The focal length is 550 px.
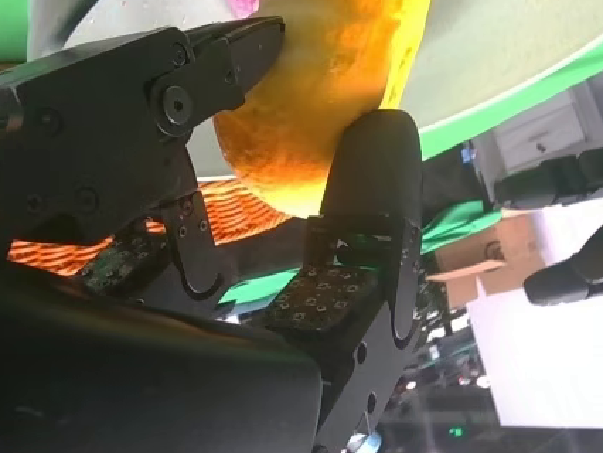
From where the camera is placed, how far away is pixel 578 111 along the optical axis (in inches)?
75.90

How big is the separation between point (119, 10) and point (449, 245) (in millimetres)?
2253

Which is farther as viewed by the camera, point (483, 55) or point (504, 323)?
point (504, 323)

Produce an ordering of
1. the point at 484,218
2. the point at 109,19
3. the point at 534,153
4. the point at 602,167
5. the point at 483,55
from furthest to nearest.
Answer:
the point at 534,153 → the point at 484,218 → the point at 602,167 → the point at 483,55 → the point at 109,19

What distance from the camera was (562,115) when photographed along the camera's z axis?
197.0 centimetres

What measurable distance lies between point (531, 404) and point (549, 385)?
15.7 cm

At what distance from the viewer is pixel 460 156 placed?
49.08 inches

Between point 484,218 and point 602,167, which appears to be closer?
point 602,167

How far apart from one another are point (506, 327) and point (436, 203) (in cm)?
172.0

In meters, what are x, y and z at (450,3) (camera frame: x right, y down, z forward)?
(0.068, -0.102, 0.247)

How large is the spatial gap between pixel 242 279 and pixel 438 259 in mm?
1558

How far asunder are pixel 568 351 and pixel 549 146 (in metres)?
0.984

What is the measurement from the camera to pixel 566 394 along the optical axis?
8.113ft

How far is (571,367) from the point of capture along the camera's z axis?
242.8cm

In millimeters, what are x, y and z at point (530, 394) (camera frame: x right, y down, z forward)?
(1105, 811, 2621)

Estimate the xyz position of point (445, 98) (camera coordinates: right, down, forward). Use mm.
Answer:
(69, -61, 259)

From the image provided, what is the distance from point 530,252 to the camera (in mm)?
2333

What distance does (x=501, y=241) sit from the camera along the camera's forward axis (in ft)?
7.504

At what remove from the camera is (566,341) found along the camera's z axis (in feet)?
7.945

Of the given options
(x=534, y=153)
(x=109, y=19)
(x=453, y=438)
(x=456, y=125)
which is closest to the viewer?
(x=109, y=19)

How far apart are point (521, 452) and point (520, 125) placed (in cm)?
385.1

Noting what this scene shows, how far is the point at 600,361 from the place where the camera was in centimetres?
231.7
